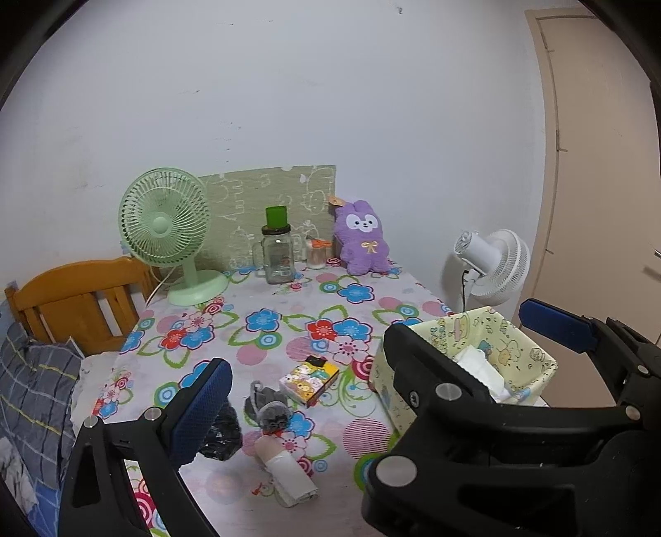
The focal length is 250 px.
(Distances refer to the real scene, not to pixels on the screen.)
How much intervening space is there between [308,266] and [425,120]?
61.6 cm

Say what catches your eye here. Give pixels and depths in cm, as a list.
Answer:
- small cartoon-print tissue pack (309,379): 32.5 cm
- white-and-pink rolled cloth (285,471): 21.4 cm

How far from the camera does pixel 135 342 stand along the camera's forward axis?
407mm

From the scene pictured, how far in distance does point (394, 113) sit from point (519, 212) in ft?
2.52

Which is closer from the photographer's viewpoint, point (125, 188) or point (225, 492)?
point (225, 492)

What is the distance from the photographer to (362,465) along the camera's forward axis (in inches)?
9.31

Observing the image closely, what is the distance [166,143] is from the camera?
1.640 ft

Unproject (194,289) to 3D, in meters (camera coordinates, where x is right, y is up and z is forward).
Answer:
(-0.345, -0.001, 0.567)

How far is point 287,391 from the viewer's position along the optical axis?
1.028 ft

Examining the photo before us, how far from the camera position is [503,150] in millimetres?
765

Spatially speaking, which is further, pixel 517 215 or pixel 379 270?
pixel 517 215

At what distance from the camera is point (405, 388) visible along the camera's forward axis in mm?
74

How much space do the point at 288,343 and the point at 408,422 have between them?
0.25 m

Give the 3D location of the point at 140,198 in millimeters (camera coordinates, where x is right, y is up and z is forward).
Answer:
(-376, 177, 368)

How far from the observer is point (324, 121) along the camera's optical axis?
1.973ft

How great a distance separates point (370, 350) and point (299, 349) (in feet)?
0.39

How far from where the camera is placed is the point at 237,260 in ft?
2.36

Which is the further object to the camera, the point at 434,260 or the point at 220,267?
the point at 434,260
